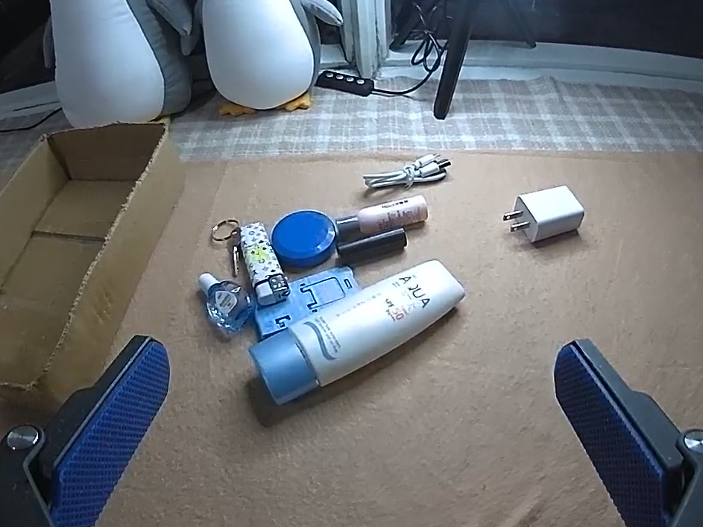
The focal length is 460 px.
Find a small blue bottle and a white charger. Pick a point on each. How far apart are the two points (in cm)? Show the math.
Small blue bottle: at (227, 303), depth ≈ 30.1 cm
White charger: at (546, 212), depth ≈ 33.7 cm
Offset across the image ≈ 24.2 cm
Depth offset = 33.7 − 30.1 = 3.6 cm
Straight-line distance = √(offset across the image² + depth offset²) = √(24.2² + 3.6²) = 24.5 cm
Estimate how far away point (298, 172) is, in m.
0.423
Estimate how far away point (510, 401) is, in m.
0.258
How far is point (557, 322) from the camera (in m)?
0.294
